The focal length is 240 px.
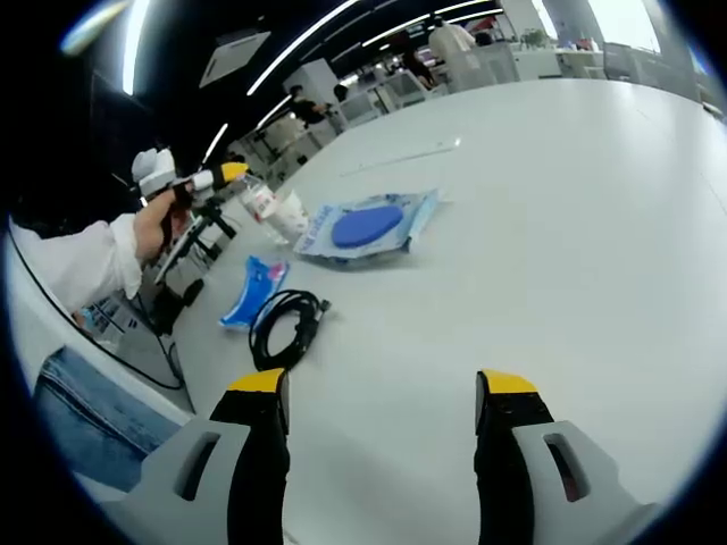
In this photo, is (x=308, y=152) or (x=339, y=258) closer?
(x=339, y=258)

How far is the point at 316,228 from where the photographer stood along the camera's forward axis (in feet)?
1.212

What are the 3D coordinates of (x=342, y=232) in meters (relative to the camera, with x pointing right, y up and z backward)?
(-0.045, 0.044, -0.318)

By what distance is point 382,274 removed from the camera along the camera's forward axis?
0.813ft

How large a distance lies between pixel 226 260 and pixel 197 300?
0.154m

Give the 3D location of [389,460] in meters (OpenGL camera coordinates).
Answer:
(0.009, -0.129, -0.120)

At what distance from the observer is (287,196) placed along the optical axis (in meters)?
0.370

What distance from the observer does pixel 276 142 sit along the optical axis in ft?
14.749

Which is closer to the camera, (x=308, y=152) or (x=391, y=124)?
(x=391, y=124)

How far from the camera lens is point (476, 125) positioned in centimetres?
40.8

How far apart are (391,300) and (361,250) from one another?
0.077m

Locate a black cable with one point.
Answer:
[284, 327]

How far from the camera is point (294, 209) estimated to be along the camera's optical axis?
1.148 feet

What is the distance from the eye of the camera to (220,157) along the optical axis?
13.637 ft

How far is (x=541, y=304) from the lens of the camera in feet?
0.464

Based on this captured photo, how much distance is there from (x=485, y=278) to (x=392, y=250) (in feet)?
0.307

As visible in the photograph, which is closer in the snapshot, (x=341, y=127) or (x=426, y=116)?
(x=426, y=116)

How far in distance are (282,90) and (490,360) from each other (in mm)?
6232
